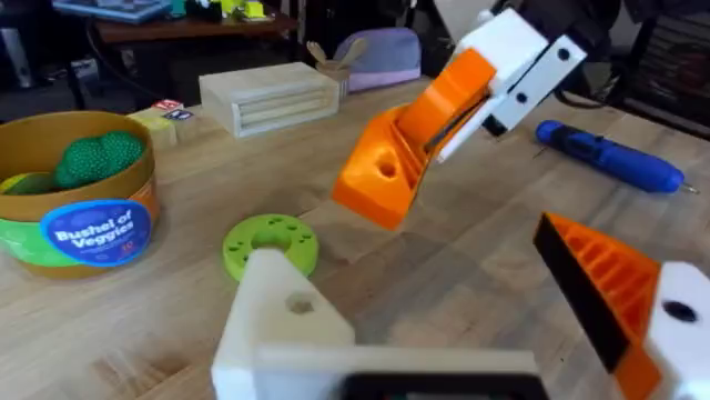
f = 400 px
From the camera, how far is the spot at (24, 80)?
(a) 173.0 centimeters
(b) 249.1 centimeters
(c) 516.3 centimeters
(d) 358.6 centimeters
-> (b) 249.1 centimeters
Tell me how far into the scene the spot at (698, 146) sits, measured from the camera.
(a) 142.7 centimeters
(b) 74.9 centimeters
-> (b) 74.9 centimeters
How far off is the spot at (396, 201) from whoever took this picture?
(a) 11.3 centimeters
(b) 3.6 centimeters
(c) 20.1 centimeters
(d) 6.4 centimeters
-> (c) 20.1 centimeters
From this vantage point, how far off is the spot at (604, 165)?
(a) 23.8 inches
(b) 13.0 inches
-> (a) 23.8 inches
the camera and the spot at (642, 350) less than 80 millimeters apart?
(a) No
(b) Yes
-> (a) No
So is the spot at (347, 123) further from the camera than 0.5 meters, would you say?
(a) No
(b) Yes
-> (b) Yes
